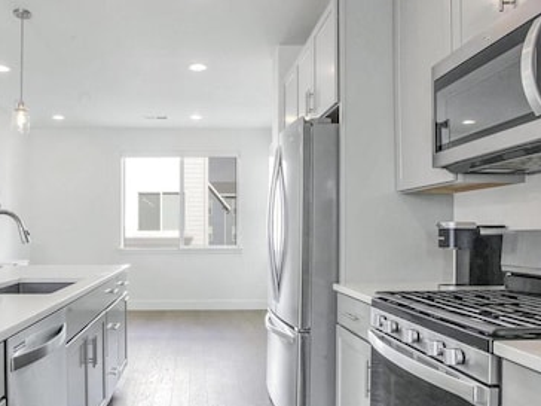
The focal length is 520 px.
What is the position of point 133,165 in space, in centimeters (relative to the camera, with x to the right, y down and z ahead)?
(-208, -56, 780)

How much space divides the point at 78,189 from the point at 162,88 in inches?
106

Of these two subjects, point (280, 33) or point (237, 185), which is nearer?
point (280, 33)

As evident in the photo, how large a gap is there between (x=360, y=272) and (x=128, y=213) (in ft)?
18.7

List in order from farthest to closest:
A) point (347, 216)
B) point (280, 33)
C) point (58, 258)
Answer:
point (58, 258) → point (280, 33) → point (347, 216)

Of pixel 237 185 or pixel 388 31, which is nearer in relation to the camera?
pixel 388 31

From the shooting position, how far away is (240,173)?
7.84 m

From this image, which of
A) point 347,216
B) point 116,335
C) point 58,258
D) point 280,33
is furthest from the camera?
point 58,258

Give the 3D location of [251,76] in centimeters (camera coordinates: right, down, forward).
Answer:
(-20, -123, 532)

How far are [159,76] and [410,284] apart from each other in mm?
3646

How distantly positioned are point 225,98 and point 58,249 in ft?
11.3

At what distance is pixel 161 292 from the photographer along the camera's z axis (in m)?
7.57

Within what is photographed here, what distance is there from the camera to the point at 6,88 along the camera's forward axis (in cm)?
564

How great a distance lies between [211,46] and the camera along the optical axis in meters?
4.48

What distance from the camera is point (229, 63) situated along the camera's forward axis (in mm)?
4908

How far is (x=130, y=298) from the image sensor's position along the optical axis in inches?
291

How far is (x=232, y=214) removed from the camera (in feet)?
25.8

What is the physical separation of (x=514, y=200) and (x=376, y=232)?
2.05 feet

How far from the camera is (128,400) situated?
328cm

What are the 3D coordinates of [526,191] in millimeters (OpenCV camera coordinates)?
(1050, -40, 2335)

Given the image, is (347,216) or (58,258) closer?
(347,216)

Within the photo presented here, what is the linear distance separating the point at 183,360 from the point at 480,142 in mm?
3302

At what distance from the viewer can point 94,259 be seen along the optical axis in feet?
24.5
